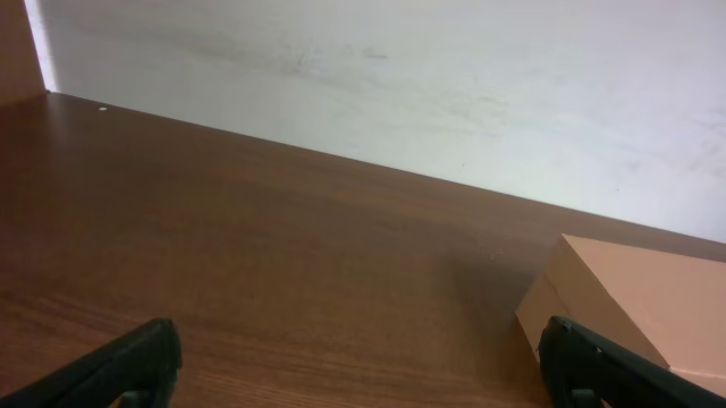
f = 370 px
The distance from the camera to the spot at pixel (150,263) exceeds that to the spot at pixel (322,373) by 6 cm.
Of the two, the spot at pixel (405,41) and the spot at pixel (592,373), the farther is the spot at pixel (405,41).
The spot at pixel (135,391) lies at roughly 8 cm from the camera.
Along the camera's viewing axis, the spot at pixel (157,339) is 8 cm out.
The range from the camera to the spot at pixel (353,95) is 58 cm.
